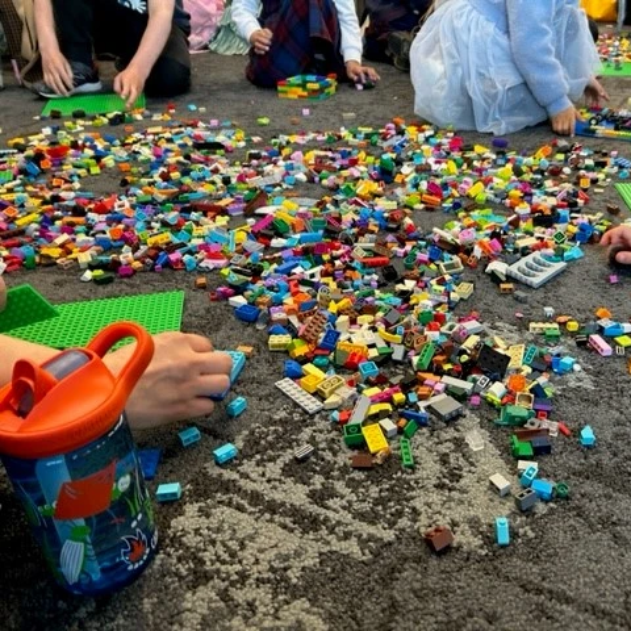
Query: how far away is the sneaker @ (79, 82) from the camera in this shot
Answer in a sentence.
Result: The camera depth at the sneaker @ (79, 82) is 2.09 m.
